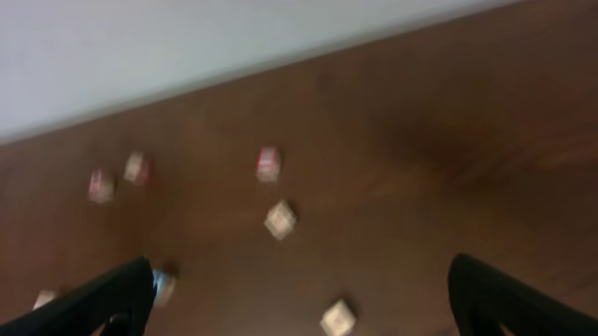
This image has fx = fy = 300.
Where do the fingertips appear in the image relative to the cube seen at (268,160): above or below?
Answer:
Below
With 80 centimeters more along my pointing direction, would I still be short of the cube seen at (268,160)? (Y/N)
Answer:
N
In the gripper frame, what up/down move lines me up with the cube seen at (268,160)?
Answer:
13.8 centimeters down
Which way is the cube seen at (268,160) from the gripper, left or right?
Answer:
Left
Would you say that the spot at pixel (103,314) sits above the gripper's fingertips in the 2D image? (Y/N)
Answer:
N
